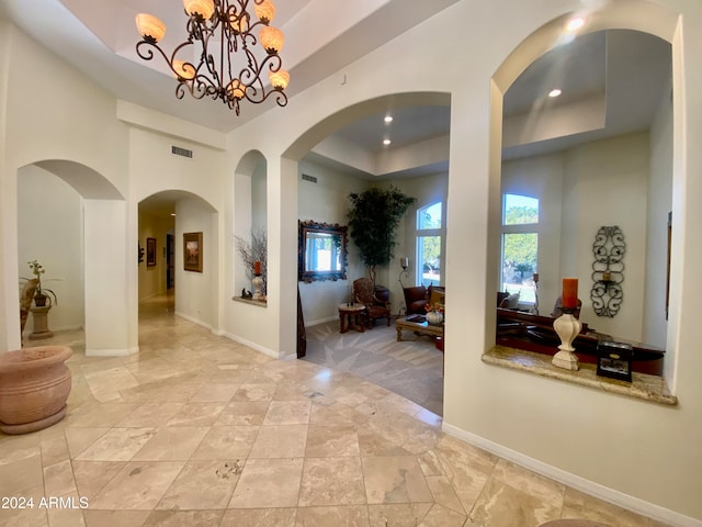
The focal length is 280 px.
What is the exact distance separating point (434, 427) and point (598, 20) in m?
3.30

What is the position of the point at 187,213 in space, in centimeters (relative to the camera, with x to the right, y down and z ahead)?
(-377, -115, 654)

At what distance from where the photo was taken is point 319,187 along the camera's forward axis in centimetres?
662

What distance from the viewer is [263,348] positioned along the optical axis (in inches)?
172

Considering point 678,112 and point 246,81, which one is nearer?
point 678,112

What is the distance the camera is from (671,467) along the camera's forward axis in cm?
161

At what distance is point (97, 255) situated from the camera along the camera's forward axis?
4.08 m

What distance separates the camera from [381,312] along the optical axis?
636 cm

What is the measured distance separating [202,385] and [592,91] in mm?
6560

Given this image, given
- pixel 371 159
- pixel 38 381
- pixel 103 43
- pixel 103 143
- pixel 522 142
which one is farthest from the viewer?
pixel 371 159

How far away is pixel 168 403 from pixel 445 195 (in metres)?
6.44

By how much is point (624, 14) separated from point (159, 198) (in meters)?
7.44

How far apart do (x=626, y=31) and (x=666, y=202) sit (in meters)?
2.03

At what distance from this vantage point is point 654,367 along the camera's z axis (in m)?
2.05

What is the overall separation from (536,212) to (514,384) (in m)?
4.83

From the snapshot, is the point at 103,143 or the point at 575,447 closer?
the point at 575,447

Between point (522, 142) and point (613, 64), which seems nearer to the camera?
point (613, 64)

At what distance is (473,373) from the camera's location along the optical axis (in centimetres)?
229

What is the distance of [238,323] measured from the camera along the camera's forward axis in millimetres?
4848

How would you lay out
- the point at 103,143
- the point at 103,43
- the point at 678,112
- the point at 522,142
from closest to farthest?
the point at 678,112, the point at 103,43, the point at 103,143, the point at 522,142

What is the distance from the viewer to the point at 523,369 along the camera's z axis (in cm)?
204

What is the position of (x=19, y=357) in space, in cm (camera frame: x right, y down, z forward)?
(-292, 83, 250)

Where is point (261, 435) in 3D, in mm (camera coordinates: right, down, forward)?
(-754, 1447, 2396)
